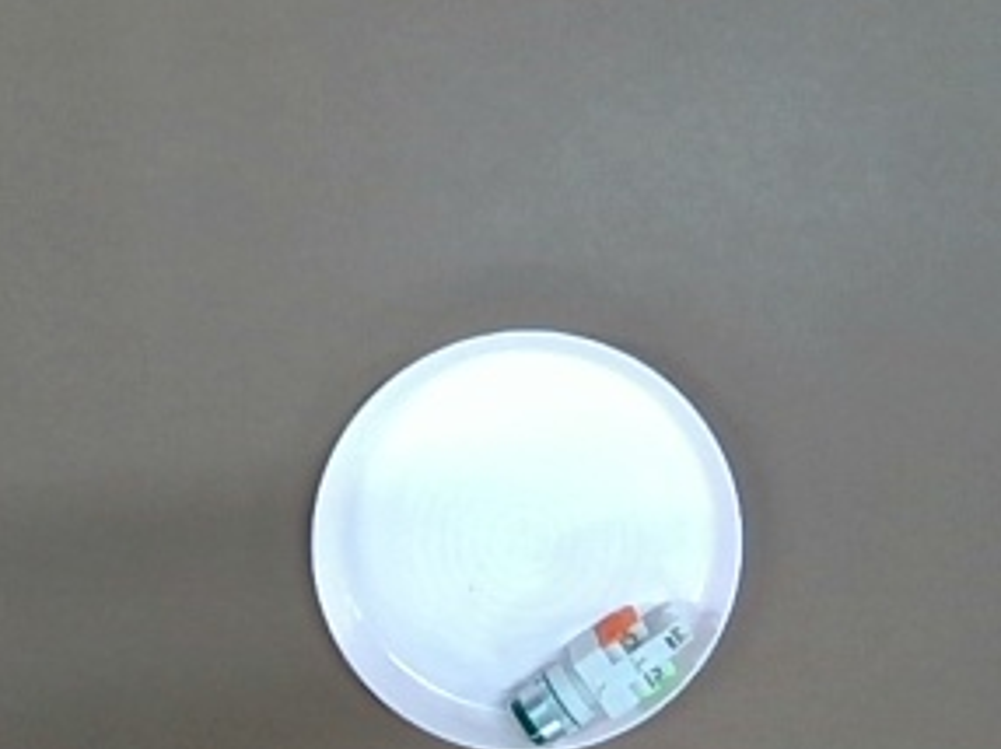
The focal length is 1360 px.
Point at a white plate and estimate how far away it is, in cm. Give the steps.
Pixel: (530, 484)
Edges: (313, 544), (740, 544)
Size in pixels = 740 - 313 = 427 px
Actual size ≈ 18.3 cm
Depth = focal length * actual size / size in pixels = 1360 * 18.3 / 427 = 58.3 cm
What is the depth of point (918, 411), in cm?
58.4
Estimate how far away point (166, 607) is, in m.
0.606
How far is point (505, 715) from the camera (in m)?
0.601
